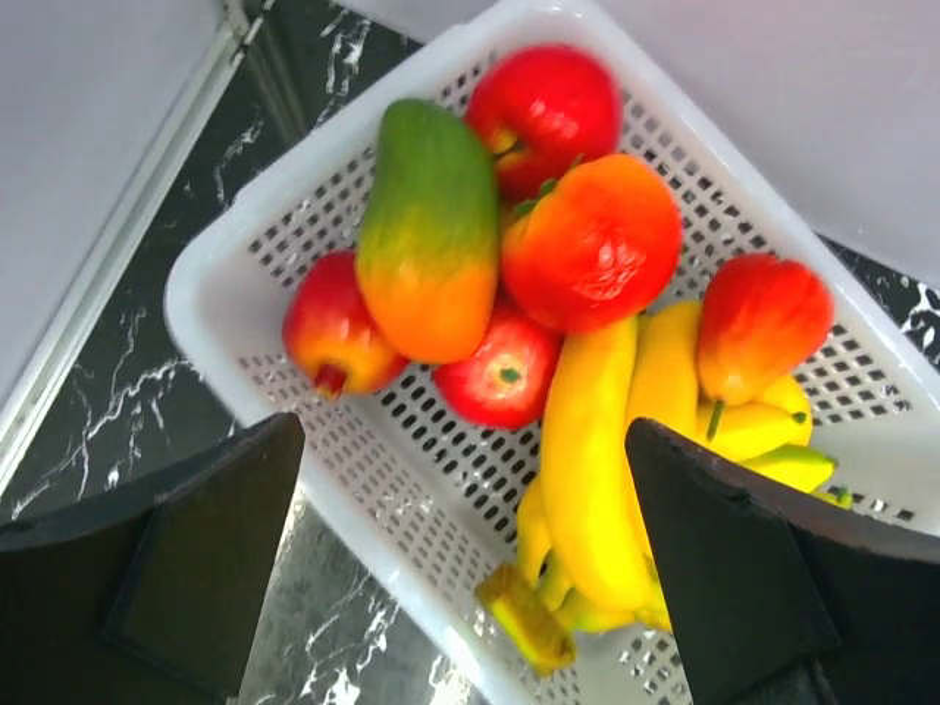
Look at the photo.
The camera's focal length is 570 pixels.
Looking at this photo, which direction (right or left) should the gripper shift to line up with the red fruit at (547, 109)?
right

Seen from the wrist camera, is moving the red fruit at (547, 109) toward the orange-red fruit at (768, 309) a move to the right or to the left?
right

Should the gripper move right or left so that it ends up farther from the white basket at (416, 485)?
right

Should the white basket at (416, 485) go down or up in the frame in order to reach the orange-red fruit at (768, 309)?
up

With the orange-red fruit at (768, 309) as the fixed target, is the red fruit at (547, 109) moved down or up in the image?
down

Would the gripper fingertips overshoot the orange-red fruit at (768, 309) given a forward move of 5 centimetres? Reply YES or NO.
NO

